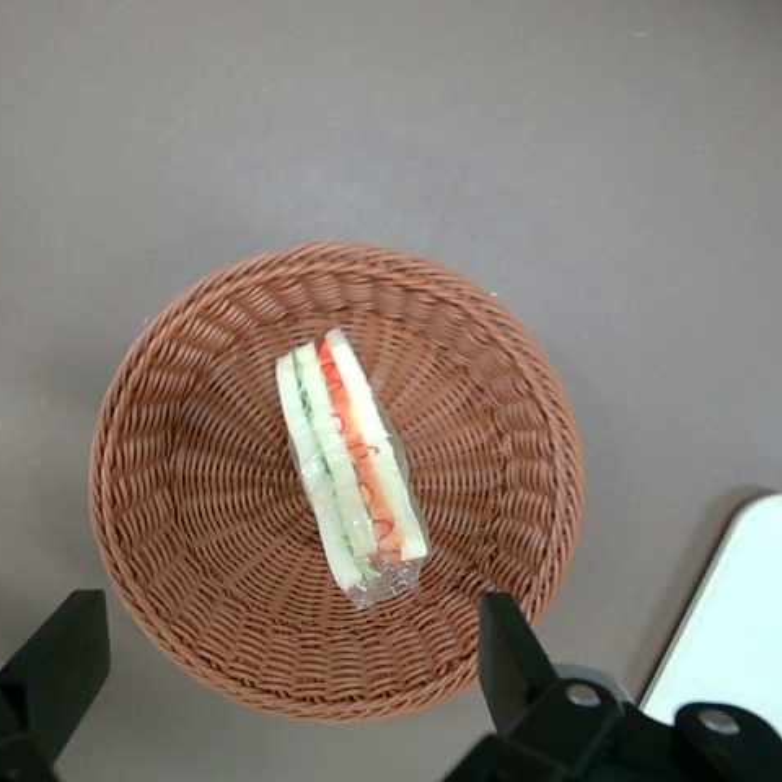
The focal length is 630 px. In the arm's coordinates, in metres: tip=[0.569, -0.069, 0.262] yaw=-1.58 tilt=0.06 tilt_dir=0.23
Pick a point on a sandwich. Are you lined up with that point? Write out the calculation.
Sandwich: at (349, 473)
Spot straight below the gripper: (324, 468)
Error right in the picture ≈ 0.013 m
Error up in the picture ≈ -0.002 m
Picture right, in the arm's axes = (cos(yaw), sin(yaw)) = (cos(-1.58), sin(-1.58)) = (-0.009, -1.000)
Picture up, in the arm's axes = (-sin(yaw), cos(yaw)) = (1.000, -0.009)
Move = error right × picture right + error up × picture up = 0.013 × (-0.009, -1.000) + (-0.002) × (1.000, -0.009) = (-0.002, -0.013) m
Target = tip + move = (0.569, -0.069) + (-0.002, -0.013) = (0.567, -0.082) m
Distance to move = √((-0.002)² + (-0.013)²) = 0.013 m
Lined up (within 0.02 m)? 0.013 < 0.02, so yes
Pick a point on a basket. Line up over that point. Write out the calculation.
Basket: at (194, 522)
Spot straight below the gripper: (324, 468)
Error right in the picture ≈ -0.090 m
Error up in the picture ≈ -0.055 m
Picture right, in the arm's axes = (cos(yaw), sin(yaw)) = (cos(-1.58), sin(-1.58)) = (-0.009, -1.000)
Picture up, in the arm's axes = (-sin(yaw), cos(yaw)) = (1.000, -0.009)
Move = error right × picture right + error up × picture up = -0.090 × (-0.009, -1.000) + (-0.055) × (1.000, -0.009) = (-0.054, 0.090) m
Target = tip + move = (0.569, -0.069) + (-0.054, 0.090) = (0.515, 0.021) m
Distance to move = √((-0.054)² + 0.090²) = 0.105 m
Lined up to begin with (within 0.02 m)? 0.105 ≥ 0.02, so no
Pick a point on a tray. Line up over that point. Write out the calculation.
Tray: at (781, 636)
Spot straight below the gripper: (324, 468)
Error right in the picture ≈ 0.310 m
Error up in the picture ≈ -0.142 m
Picture right, in the arm's axes = (cos(yaw), sin(yaw)) = (cos(-1.58), sin(-1.58)) = (-0.009, -1.000)
Picture up, in the arm's axes = (-sin(yaw), cos(yaw)) = (1.000, -0.009)
Move = error right × picture right + error up × picture up = 0.310 × (-0.009, -1.000) + (-0.142) × (1.000, -0.009) = (-0.145, -0.309) m
Target = tip + move = (0.569, -0.069) + (-0.145, -0.309) = (0.424, -0.378) m
Distance to move = √((-0.145)² + (-0.309)²) = 0.341 m
Lined up to begin with (within 0.02 m)? 0.341 ≥ 0.02, so no
